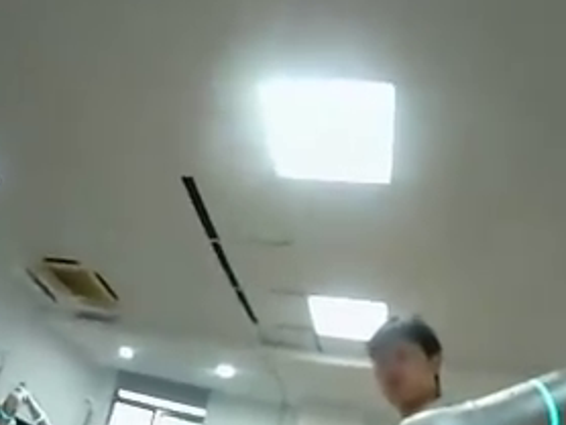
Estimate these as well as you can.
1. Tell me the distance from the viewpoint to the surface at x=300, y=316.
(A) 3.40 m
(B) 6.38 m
(A) 3.40 m
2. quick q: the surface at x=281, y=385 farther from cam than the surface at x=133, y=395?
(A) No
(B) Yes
(A) No
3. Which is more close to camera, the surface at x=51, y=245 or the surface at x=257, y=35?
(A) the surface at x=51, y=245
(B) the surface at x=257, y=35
(B) the surface at x=257, y=35
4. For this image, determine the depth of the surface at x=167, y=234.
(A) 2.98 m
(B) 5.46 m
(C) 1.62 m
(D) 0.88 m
(A) 2.98 m
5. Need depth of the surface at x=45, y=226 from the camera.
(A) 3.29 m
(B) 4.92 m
(A) 3.29 m
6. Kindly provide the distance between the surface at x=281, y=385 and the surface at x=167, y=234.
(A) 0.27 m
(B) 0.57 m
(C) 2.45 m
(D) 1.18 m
(C) 2.45 m
